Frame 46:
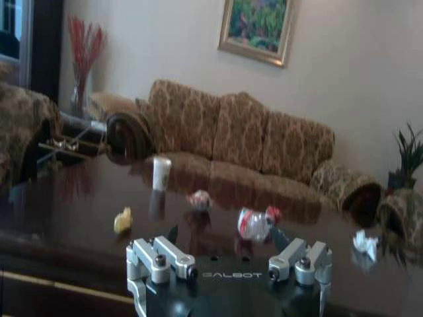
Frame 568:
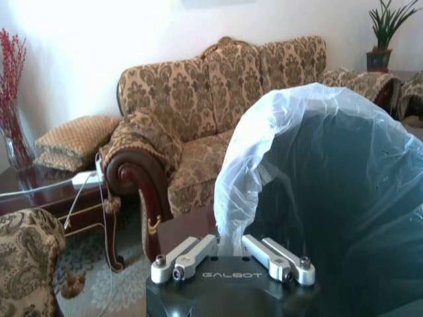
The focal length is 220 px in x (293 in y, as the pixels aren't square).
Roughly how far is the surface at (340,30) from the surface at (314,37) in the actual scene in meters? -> About 0.71 meters.
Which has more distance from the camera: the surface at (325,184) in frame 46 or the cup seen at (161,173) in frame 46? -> The surface at (325,184) in frame 46.
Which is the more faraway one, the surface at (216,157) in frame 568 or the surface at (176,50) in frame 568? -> The surface at (176,50) in frame 568.
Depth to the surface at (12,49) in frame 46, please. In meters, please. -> About 2.18 meters.
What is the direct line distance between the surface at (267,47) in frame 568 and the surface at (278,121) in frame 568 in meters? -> About 2.05 meters.
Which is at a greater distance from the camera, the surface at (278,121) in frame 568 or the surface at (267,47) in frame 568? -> The surface at (267,47) in frame 568.
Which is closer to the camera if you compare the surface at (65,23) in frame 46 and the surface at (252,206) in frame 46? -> The surface at (252,206) in frame 46.
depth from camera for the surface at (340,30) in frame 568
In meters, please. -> About 2.62 meters.
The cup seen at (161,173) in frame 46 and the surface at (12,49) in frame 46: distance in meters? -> About 2.38 meters.
